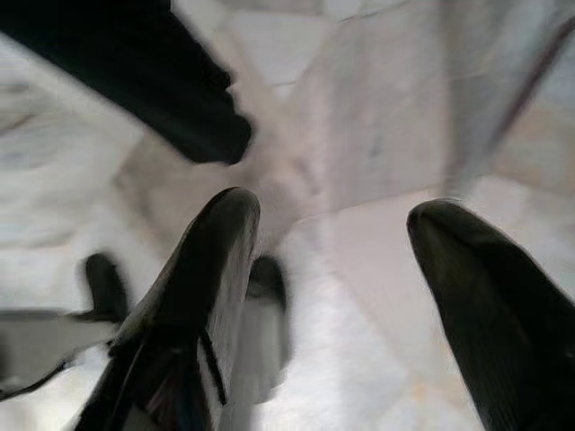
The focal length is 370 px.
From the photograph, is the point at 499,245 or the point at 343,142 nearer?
the point at 499,245

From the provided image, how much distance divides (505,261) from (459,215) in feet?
0.068

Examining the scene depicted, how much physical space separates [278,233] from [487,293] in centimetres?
57.0

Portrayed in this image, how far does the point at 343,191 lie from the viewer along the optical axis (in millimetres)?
627

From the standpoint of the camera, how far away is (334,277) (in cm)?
62.8

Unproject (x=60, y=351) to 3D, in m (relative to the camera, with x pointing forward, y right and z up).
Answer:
(0.454, -0.285, -0.173)

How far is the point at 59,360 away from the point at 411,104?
2.071ft

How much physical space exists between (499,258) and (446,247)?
0.046ft

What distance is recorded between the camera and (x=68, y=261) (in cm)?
65.0

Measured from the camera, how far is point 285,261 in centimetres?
63.3

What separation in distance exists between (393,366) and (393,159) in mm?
354

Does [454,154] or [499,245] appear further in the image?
[454,154]

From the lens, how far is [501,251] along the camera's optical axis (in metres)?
0.069

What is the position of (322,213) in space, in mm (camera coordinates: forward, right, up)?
(629, 55, -2)

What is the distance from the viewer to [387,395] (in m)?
0.631

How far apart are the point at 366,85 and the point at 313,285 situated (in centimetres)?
35.3

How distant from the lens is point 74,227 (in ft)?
2.135

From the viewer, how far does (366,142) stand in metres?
0.624

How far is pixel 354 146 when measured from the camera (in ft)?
2.051

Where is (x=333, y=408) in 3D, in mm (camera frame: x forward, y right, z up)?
(637, 76, -341)

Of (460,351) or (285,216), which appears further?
(285,216)
